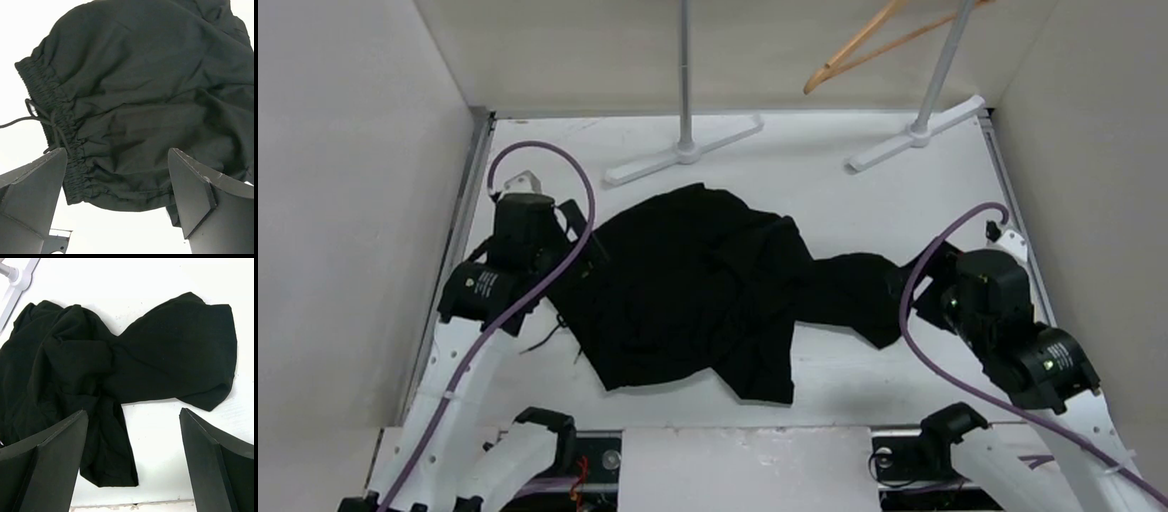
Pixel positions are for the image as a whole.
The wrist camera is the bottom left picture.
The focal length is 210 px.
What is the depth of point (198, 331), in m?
0.306
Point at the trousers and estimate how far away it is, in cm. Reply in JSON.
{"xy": [129, 358], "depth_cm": 34.8}
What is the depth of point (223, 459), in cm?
7.1
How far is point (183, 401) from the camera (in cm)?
33.2
